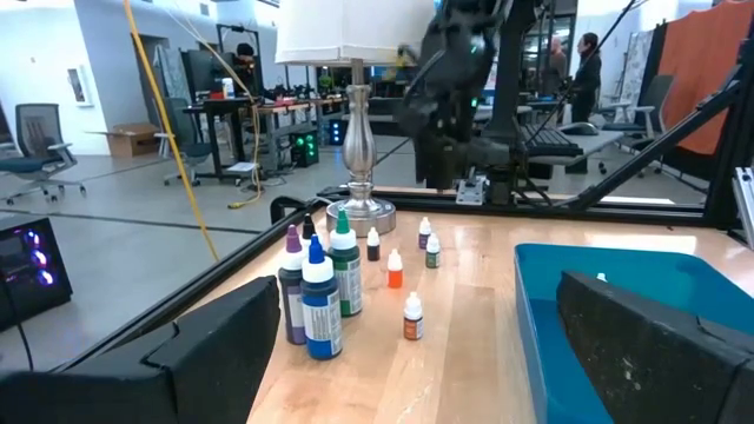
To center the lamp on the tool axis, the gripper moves 2.6 inches to the left and 4.2 inches up.
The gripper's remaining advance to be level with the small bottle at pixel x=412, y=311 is 9.1 inches.
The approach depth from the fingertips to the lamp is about 16.6 inches.
